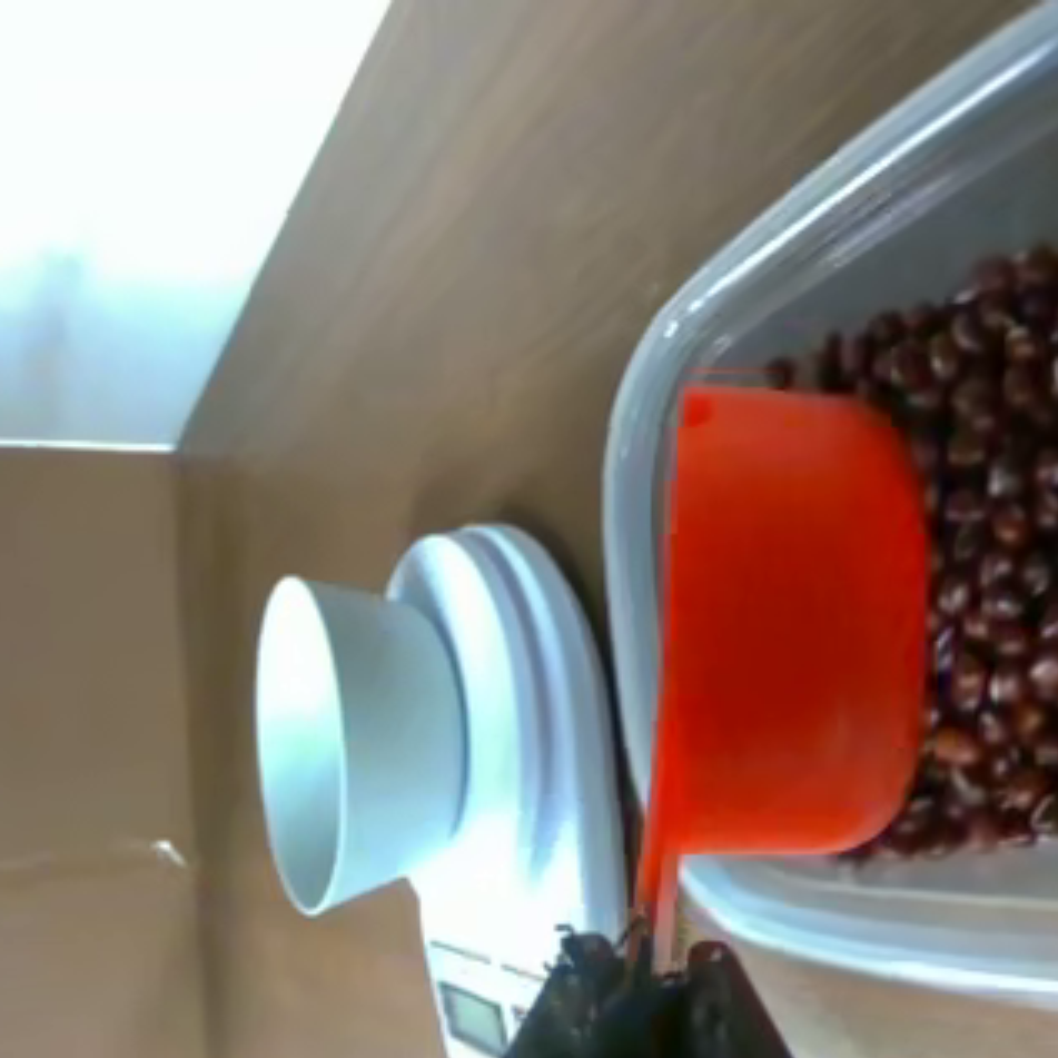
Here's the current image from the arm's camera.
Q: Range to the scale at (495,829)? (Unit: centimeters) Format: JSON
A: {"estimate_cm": 36.2}
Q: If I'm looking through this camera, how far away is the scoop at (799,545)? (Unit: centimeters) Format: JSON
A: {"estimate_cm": 12.6}
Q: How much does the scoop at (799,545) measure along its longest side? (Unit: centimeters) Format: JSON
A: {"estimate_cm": 5.7}
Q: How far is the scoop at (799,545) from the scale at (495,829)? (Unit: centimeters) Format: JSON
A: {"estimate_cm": 26.0}
